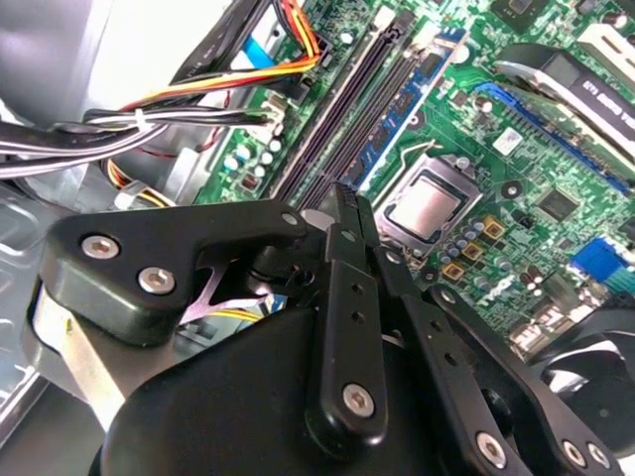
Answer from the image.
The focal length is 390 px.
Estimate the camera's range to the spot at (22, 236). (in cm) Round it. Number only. 23
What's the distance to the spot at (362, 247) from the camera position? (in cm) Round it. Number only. 13
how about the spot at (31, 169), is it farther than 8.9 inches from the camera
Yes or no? no
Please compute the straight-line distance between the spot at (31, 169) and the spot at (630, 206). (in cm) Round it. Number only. 32
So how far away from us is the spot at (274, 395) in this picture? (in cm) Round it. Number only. 7
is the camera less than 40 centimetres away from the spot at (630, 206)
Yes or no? yes
